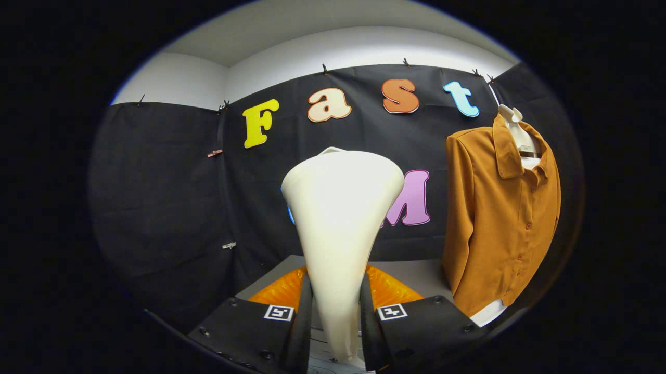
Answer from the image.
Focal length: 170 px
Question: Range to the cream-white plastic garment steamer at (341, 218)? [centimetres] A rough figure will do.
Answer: 11cm

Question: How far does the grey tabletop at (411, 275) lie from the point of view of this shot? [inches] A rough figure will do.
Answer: 14in

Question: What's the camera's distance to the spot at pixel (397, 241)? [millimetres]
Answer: 801mm

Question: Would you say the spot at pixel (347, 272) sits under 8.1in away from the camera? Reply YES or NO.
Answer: YES

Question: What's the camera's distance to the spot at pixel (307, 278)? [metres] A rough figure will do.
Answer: 0.11m

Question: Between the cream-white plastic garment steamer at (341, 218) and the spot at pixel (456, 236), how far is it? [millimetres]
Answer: 292mm

